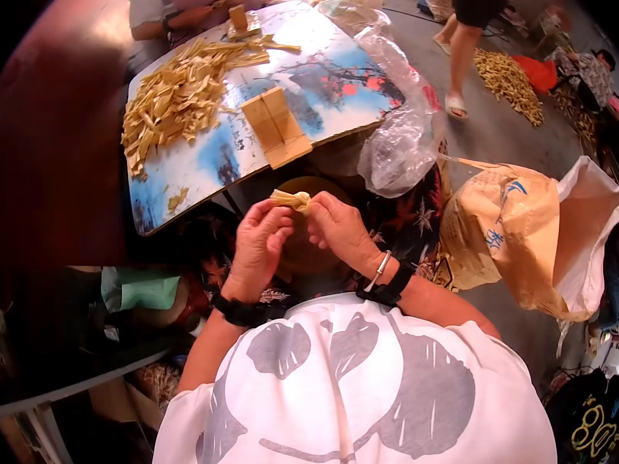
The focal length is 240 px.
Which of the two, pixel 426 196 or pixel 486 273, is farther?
pixel 486 273

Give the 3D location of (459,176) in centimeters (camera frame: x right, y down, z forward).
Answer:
(61.1, -24.3, 82.0)

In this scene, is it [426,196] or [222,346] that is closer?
[222,346]

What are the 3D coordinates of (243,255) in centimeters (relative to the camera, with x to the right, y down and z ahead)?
(-9.3, 3.2, 32.5)

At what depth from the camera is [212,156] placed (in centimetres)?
39.8

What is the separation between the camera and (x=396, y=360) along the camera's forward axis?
192mm

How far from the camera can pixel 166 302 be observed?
2.202 ft

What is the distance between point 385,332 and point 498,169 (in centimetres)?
47.7

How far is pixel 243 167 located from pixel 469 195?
1.931ft

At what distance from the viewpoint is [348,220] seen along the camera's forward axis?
1.064ft

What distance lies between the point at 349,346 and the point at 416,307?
0.436 feet

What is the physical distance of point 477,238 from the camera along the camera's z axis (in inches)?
20.55

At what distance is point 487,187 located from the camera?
1.712ft

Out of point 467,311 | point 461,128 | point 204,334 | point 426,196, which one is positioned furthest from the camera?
point 461,128

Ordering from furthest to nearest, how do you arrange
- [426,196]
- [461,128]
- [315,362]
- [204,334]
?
[461,128] > [426,196] > [204,334] > [315,362]

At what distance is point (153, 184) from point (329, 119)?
36.1 cm

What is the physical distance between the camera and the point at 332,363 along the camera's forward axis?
20.3cm

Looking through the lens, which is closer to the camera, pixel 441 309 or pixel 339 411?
pixel 339 411

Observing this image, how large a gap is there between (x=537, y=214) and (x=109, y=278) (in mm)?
1039

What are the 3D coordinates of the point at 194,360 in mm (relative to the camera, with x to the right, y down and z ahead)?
(-173, 186, 286)

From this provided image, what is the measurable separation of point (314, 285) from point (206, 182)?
0.542 m

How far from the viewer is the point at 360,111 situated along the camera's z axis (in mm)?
388

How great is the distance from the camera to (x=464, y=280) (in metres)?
0.695
